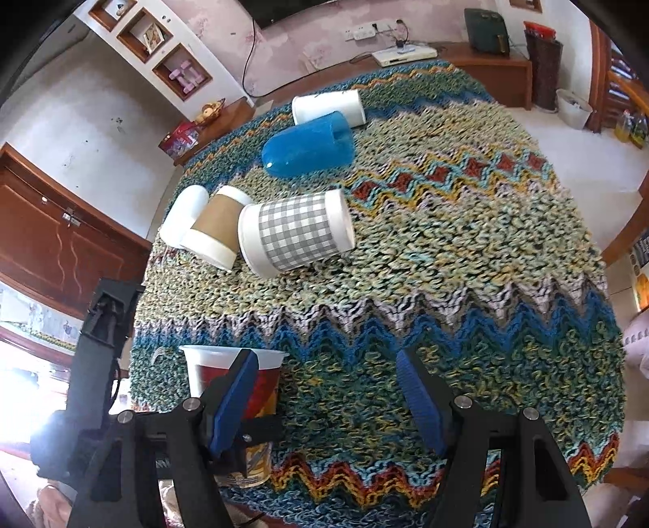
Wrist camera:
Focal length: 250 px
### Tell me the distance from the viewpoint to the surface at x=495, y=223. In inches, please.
Somewhere near 7.0 inches.

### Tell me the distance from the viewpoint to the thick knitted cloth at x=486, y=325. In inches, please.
Somewhere near 6.2 inches.

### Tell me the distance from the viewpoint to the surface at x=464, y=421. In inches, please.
Somewhere near 2.5 inches.

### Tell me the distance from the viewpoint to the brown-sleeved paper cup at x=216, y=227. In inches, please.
Somewhere near 9.5 inches.

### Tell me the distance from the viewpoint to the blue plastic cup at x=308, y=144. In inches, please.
Somewhere near 9.5 inches.

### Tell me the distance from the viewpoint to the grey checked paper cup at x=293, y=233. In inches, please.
Somewhere near 7.5 inches.

